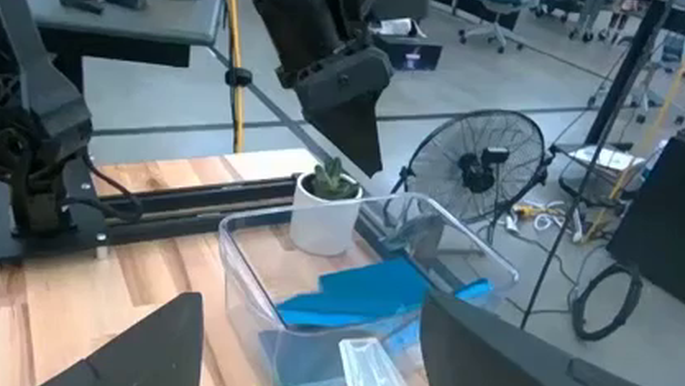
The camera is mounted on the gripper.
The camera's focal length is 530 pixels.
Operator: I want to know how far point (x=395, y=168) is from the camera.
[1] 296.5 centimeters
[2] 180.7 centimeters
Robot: 1
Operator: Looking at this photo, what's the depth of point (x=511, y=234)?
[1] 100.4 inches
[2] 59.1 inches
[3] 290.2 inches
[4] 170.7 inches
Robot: 1
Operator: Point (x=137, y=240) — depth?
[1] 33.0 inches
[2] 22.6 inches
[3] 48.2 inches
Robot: 2
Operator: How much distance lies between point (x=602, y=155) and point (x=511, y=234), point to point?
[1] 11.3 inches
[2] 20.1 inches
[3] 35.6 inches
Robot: 3
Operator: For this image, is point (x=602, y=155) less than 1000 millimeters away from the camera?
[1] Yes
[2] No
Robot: 2
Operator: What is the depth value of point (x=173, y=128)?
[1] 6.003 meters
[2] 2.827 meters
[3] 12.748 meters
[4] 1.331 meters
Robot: 2
